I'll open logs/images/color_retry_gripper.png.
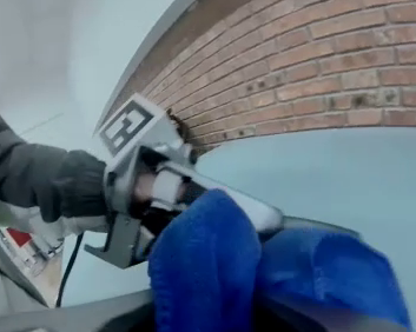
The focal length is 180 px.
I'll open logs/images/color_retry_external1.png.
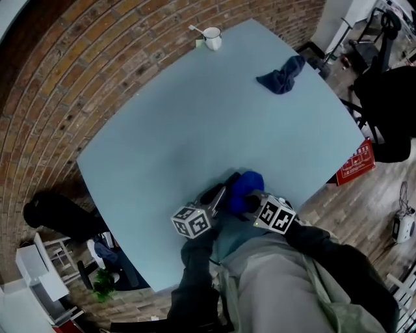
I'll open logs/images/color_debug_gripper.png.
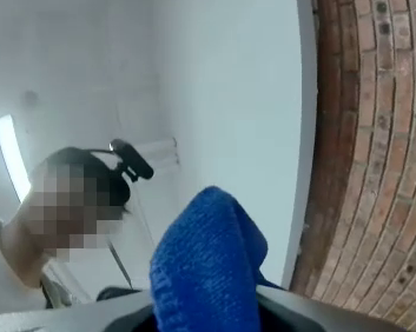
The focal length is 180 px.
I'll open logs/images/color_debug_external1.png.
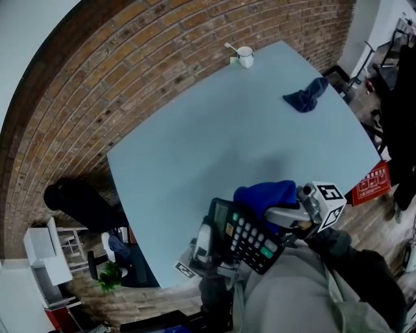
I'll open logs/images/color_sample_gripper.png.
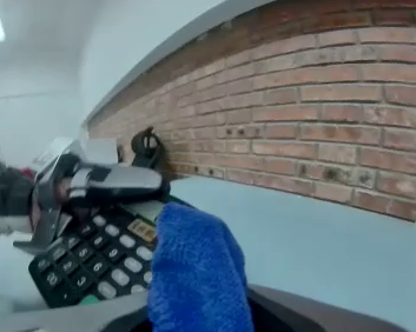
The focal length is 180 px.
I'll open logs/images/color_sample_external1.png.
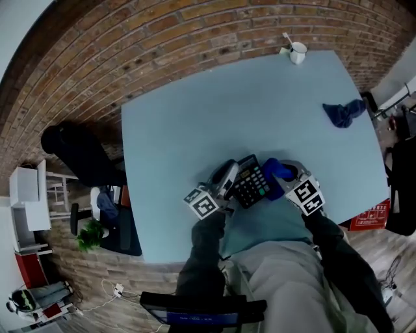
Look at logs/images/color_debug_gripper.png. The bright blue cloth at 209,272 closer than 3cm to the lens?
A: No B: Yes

A

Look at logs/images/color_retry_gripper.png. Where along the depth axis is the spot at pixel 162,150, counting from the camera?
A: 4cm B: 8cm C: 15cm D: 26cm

C

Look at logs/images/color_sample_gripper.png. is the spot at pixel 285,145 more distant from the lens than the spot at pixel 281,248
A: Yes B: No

A

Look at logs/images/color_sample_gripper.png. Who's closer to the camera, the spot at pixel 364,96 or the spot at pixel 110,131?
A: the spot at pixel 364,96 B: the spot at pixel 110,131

A

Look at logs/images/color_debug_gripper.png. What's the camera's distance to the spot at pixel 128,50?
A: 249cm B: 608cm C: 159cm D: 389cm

C

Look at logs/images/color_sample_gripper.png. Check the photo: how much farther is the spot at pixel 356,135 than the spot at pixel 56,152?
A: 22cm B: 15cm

A

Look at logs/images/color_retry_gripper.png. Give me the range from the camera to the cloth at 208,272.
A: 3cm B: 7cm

B

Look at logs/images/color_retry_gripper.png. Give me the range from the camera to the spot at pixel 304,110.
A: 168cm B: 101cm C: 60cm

C

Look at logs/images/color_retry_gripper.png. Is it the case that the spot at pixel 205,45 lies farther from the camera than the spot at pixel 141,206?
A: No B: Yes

B

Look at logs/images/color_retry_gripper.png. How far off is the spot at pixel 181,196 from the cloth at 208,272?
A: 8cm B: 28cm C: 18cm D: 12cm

A

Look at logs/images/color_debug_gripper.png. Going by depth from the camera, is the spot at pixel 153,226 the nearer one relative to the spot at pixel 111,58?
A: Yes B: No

B

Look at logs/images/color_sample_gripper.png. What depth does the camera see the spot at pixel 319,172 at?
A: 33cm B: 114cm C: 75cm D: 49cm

D

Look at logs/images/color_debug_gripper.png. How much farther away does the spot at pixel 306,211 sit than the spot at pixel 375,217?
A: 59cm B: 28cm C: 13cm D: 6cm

B

